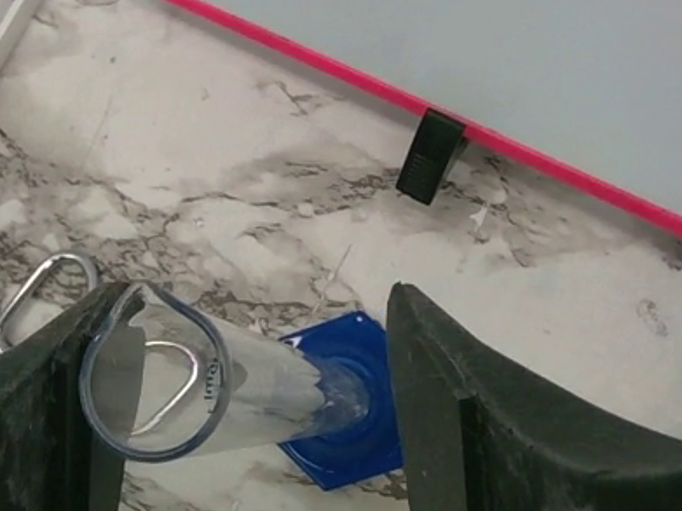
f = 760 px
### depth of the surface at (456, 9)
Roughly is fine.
22 cm.

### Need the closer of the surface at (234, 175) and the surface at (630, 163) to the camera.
The surface at (630, 163).

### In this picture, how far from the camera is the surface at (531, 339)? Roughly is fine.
25 cm.

